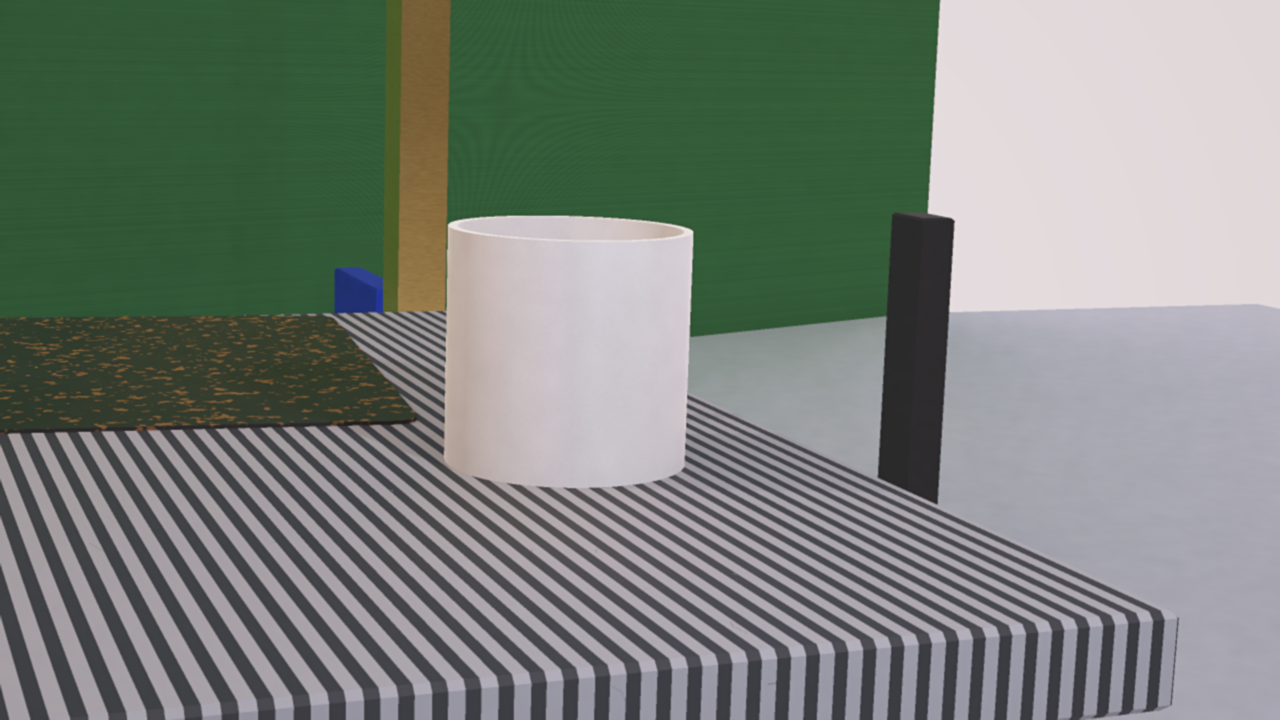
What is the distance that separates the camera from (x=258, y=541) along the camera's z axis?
1.862ft

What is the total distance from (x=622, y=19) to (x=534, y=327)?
4630 millimetres

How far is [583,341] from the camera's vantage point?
0.639m

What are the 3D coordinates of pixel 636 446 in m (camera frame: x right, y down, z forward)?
(-0.001, 0.029, 0.652)

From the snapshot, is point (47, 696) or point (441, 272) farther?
point (441, 272)

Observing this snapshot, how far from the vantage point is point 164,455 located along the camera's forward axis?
2.210ft

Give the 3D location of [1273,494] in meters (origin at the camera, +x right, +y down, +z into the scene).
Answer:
(1.231, 0.261, 3.812)

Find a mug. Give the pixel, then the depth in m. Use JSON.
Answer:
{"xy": [567, 350], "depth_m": 0.639}

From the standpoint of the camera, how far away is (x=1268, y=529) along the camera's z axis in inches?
139.06

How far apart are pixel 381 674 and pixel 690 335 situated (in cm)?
506.7

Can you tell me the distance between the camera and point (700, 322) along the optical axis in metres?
5.536

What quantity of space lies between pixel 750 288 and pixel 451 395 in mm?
5001

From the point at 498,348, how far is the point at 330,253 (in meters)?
4.109

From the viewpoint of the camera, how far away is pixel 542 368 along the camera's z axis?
25.21 inches

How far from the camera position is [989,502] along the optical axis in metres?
3.666

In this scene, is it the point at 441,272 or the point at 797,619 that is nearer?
the point at 797,619

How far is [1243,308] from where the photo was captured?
652.9 cm

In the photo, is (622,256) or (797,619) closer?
(797,619)
